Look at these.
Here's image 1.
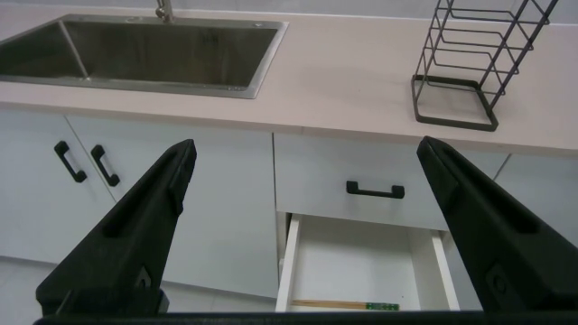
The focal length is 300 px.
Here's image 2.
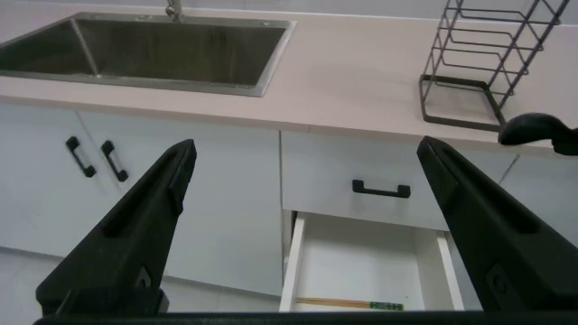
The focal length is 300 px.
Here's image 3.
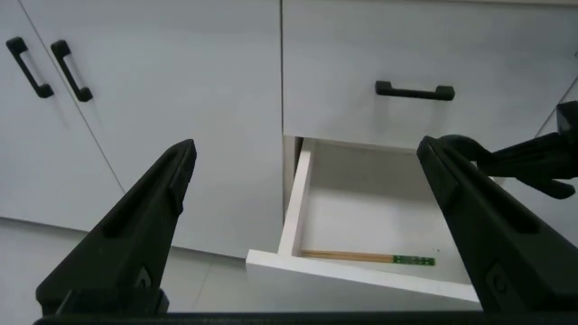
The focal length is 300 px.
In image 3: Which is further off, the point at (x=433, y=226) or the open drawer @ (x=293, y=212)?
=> the point at (x=433, y=226)
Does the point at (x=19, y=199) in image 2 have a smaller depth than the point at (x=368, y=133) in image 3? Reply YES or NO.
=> NO
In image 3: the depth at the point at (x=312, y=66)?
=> ~42.1 cm
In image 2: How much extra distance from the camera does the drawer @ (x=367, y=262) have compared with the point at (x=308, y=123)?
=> ~27.5 cm
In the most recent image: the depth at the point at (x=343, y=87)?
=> ~43.4 cm
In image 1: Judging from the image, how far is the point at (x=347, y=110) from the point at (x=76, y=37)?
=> ~89.7 cm
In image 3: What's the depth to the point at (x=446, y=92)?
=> ~39.8 cm
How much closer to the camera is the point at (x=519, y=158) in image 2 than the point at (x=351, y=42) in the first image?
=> 28.0 cm
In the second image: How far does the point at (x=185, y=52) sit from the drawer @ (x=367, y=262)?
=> ~79.5 cm
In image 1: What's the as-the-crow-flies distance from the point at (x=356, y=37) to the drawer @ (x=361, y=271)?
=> ~59.7 cm
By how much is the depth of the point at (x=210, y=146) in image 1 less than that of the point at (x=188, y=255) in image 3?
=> 34.8 cm
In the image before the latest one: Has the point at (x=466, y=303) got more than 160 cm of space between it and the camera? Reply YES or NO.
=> NO
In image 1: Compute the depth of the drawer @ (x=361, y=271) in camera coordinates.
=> ~72.7 cm
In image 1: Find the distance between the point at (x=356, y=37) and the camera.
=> ~77.4 cm
